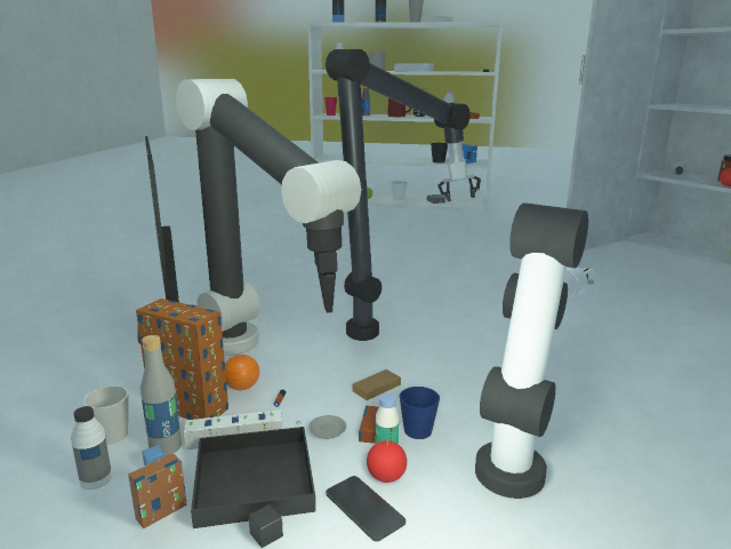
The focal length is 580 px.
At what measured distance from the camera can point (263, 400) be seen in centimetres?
126.5

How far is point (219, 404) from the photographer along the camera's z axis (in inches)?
47.36

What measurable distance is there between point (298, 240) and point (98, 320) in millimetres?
941

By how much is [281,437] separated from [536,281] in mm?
563

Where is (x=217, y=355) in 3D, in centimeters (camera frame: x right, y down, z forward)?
(-30.1, 16.4, 117.0)

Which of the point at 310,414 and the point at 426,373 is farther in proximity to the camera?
the point at 426,373

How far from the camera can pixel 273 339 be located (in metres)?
1.549

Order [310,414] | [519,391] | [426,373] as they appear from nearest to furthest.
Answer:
1. [519,391]
2. [310,414]
3. [426,373]

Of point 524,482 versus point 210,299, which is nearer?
point 524,482

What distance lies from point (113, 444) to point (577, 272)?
1008 mm

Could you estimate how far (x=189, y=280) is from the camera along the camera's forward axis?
6.426ft

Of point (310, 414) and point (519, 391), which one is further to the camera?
point (310, 414)

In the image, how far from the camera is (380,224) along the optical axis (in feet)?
8.721

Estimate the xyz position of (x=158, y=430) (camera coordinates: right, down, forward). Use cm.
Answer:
(-38.3, 28.8, 106.4)

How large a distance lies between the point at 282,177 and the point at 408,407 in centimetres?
51.9

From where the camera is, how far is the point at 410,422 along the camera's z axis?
112.5 cm

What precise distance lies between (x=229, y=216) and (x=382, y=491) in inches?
28.67

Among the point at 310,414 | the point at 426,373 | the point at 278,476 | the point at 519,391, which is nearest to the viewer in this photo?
the point at 519,391

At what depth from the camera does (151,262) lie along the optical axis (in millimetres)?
2135

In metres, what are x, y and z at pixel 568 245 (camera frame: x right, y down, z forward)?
(0.315, -0.045, 0.894)

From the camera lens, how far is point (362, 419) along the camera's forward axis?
45.46 inches

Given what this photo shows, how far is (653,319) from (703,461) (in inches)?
26.56

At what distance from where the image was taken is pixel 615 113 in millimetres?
2161
